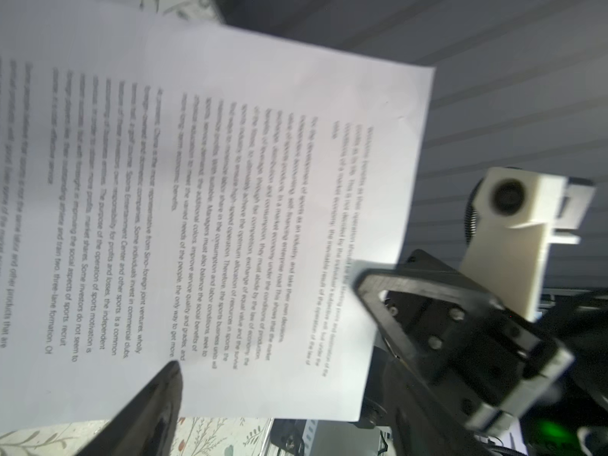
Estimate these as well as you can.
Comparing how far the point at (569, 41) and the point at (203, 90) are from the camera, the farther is the point at (569, 41).
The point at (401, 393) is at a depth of 0.084 metres.
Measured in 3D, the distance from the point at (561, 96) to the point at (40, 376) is 0.535 metres.
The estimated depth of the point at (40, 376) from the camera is 0.115 metres.
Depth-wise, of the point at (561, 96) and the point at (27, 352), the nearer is the point at (27, 352).
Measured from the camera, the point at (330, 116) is 0.132 metres away.
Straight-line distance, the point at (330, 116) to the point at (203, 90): 0.063 metres.
